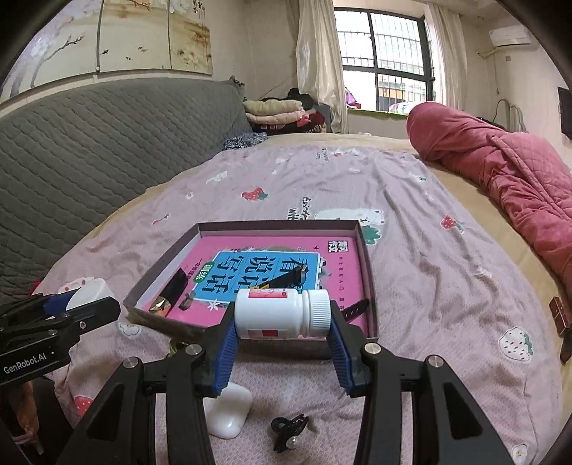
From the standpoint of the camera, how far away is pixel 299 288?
0.901 ft

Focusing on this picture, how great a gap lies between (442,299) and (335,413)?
194mm

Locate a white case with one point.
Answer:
(228,411)

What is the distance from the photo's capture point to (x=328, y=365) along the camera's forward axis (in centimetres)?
18.4

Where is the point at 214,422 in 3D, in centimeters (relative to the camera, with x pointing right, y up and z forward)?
(-6.0, -14.9, 13.9)

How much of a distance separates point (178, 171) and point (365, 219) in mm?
936

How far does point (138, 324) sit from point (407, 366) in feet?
0.955

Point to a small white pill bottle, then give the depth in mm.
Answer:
[281,313], 100 mm

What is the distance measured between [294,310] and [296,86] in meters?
2.952

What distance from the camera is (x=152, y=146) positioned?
0.779 m

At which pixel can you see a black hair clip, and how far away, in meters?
(288,428), 0.132 meters

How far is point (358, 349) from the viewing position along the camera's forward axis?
7.7 cm

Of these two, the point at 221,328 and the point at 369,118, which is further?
the point at 369,118

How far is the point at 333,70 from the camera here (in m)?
1.928

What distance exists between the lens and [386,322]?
215mm

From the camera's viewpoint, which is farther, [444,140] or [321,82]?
[321,82]

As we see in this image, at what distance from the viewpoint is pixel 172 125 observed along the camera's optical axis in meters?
0.877

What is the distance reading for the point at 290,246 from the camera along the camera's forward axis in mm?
357

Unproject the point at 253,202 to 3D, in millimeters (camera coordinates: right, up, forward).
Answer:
(-76, 117, 532)

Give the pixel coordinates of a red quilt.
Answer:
(508, 179)
